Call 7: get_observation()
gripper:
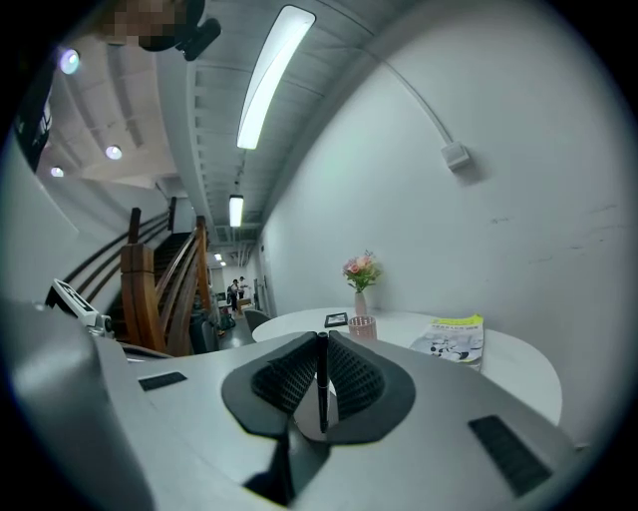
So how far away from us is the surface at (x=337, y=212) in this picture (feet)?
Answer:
about 3 feet
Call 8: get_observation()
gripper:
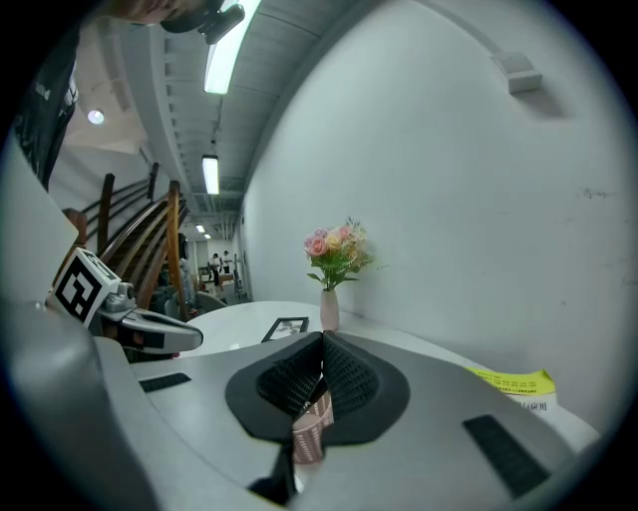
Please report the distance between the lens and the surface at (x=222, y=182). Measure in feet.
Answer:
about 9 feet
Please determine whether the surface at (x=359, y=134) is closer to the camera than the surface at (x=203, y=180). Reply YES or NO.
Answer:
YES
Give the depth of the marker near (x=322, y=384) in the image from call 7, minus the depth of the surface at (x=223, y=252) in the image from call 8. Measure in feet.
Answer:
-11 feet
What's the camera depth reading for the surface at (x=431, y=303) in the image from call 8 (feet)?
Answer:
about 1 foot
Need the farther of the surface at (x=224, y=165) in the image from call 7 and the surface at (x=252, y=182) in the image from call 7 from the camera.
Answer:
the surface at (x=252, y=182) in the image from call 7
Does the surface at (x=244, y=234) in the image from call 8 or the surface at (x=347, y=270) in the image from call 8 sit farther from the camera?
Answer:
the surface at (x=244, y=234) in the image from call 8
